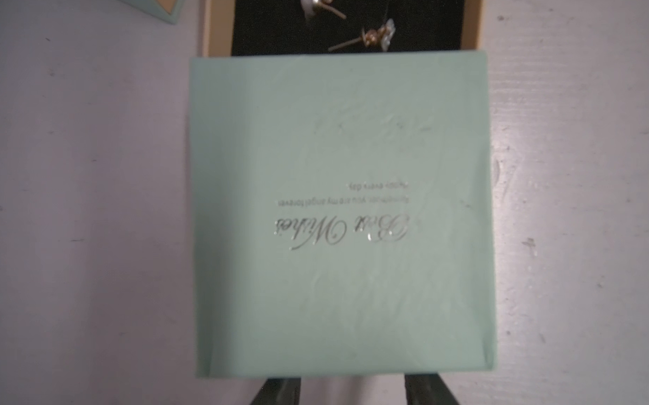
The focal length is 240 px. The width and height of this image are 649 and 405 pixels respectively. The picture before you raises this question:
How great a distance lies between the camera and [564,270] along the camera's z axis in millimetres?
101

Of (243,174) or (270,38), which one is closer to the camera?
(243,174)

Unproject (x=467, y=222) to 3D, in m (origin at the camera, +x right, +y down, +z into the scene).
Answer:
(0.045, 0.006, 0.072)

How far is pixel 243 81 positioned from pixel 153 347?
119 mm

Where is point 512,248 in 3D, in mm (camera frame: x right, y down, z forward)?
(84, 19, 102)

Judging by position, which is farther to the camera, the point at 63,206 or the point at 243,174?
the point at 63,206

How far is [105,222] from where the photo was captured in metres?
0.11

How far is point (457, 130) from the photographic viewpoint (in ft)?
0.25

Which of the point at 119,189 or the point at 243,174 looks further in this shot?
the point at 119,189

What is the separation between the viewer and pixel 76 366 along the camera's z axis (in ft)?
0.37

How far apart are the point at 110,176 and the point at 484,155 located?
0.508 ft

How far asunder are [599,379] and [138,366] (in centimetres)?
21.4

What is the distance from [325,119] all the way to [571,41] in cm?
11.7

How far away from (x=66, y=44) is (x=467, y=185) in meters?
0.18

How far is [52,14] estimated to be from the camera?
11.1cm

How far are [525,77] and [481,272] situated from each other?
89 millimetres

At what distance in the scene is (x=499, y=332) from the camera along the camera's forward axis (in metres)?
0.10

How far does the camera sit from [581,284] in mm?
101

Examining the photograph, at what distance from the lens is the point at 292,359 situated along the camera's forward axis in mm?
67

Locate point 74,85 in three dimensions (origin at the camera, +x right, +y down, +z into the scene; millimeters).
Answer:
(-114, -50, 112)

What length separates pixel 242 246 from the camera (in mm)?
74
